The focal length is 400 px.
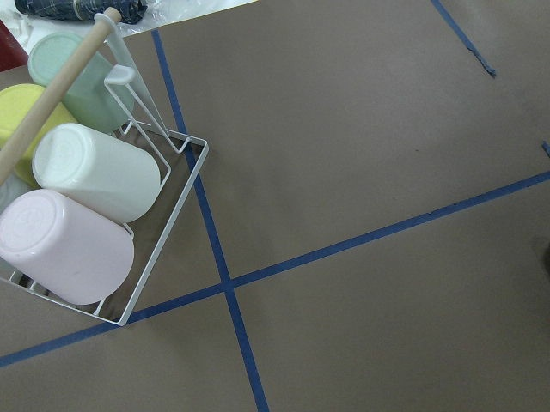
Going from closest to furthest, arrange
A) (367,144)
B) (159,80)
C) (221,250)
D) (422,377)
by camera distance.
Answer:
(422,377), (221,250), (367,144), (159,80)

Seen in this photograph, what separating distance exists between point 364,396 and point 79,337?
0.29 m

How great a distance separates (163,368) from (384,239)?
26.3 centimetres

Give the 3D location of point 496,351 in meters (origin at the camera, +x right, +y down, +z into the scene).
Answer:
(0.212, 0.138, 0.383)

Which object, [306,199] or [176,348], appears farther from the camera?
[306,199]

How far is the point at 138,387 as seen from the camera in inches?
15.11

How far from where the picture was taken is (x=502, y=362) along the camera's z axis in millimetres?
379

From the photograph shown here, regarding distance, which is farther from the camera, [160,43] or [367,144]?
[160,43]

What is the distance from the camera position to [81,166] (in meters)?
0.30

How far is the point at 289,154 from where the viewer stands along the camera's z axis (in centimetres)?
48.4

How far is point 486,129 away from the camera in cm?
48.6

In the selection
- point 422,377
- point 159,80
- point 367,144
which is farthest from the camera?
point 159,80

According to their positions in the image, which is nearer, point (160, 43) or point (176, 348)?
point (176, 348)

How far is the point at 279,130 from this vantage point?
1.637ft

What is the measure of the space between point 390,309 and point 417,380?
0.07m

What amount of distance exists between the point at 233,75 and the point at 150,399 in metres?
0.40

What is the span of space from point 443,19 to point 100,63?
0.47 metres

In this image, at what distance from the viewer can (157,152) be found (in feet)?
1.45

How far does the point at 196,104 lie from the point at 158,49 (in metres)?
0.12

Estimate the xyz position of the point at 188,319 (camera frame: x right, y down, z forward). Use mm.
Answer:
(-89, 114, 408)

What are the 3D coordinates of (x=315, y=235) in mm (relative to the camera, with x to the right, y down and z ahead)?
(44, 30, 440)

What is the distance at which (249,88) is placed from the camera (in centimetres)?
52.8

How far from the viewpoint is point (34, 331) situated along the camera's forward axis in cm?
40.9
